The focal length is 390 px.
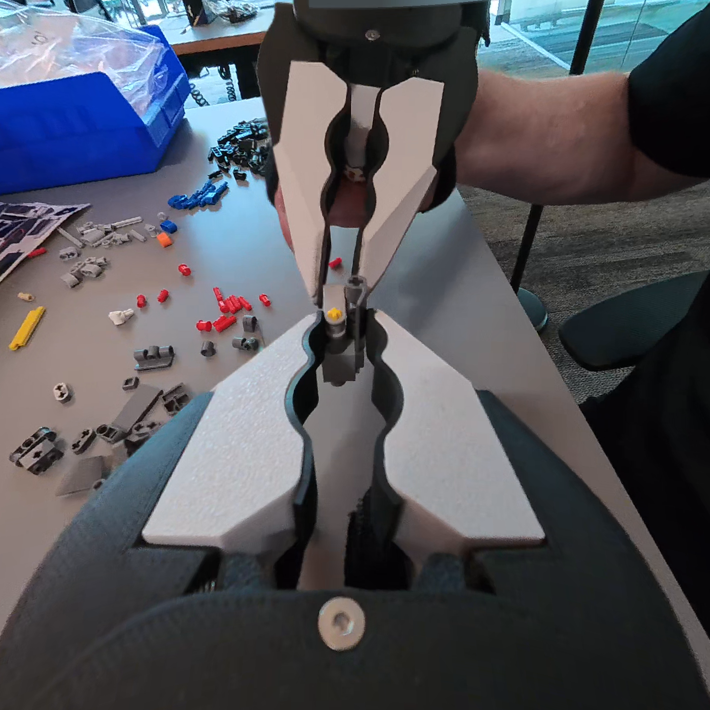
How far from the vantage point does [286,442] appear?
0.080 meters

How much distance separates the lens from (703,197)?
157.4 cm

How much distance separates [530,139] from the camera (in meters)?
0.272

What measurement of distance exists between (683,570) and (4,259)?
55.1 cm

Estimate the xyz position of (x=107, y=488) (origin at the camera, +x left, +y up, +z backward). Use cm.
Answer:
(4.6, -2.5, -7.0)

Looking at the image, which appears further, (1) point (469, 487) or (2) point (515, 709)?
(1) point (469, 487)

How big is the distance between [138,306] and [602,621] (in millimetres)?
317

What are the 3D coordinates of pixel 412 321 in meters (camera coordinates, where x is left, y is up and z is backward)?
(-0.038, 0.022, -0.257)

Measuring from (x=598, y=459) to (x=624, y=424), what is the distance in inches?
3.71

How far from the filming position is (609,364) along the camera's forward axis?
39.3cm

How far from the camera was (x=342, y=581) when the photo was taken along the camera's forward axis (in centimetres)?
16.4

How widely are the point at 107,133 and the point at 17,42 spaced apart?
6.95 inches

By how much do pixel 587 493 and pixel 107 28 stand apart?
678mm

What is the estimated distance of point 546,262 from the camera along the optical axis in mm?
1417

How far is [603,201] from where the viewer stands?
1.084ft

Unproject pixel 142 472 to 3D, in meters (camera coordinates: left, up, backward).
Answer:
(0.041, -0.023, -0.073)

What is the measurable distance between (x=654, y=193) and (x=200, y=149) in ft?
1.571

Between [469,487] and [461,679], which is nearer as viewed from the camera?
[461,679]

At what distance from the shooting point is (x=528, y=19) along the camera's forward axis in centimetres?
338.6

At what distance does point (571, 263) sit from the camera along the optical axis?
4.591ft
